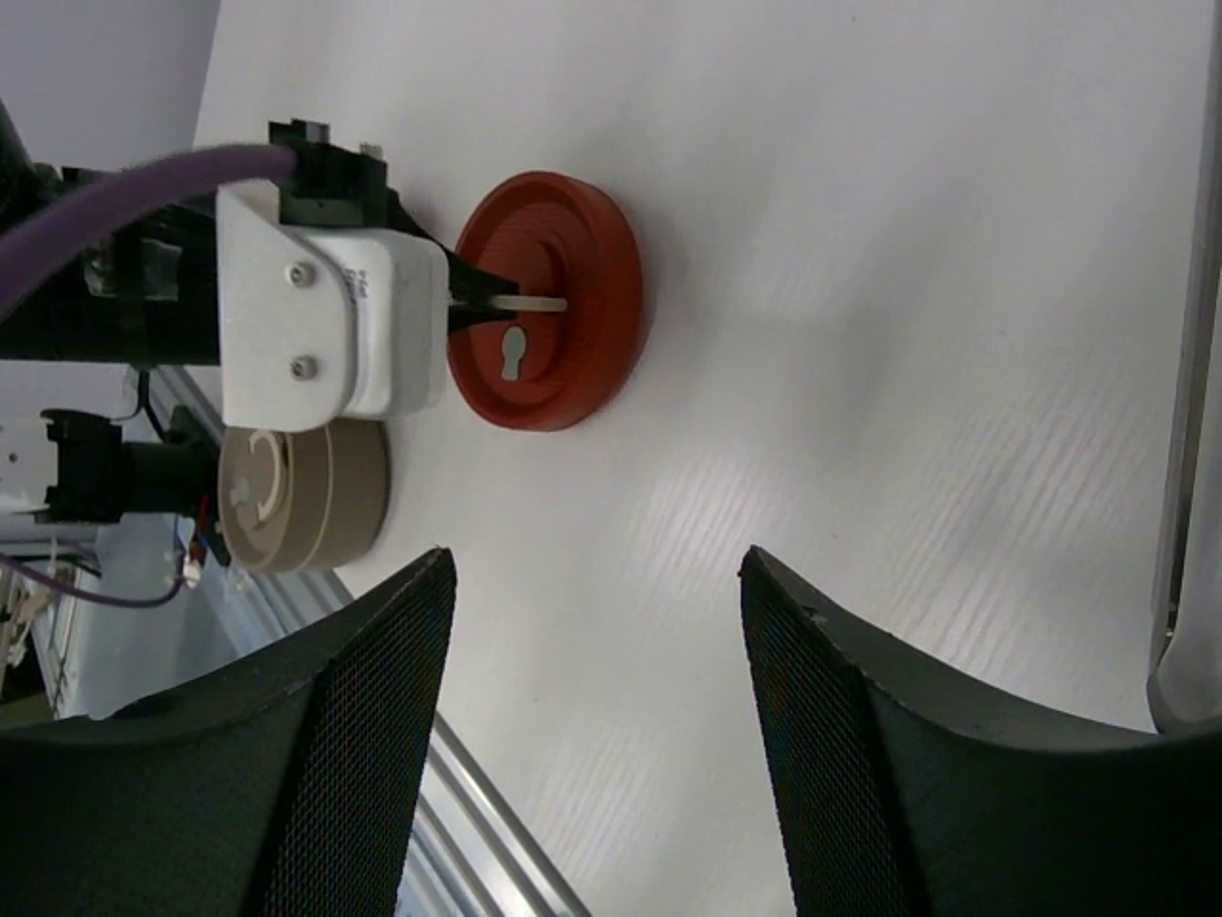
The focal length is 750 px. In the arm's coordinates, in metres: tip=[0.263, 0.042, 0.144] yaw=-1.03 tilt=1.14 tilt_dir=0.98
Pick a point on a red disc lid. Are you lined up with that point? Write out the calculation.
Red disc lid: at (545, 230)
Where the gripper would land if lowered vertically: (870, 554)
Offset right in the picture ≈ -0.134 m
Offset up in the picture ≈ 0.141 m
Picture right, in the arm's axes = (cos(yaw), sin(yaw)) = (cos(-1.03), sin(-1.03)) = (0.515, -0.857)
Picture up, in the arm's axes = (-sin(yaw), cos(yaw)) = (0.857, 0.515)
Move = offset right × picture right + offset up × picture up = -0.134 × (0.515, -0.857) + 0.141 × (0.857, 0.515) = (0.052, 0.187) m
Goal = tip + move = (0.263, 0.042) + (0.052, 0.187) = (0.315, 0.229) m
Length of the move = √(0.052² + 0.187²) = 0.194 m
Lined up (within 0.02 m)? 0.194 ≥ 0.02, so no
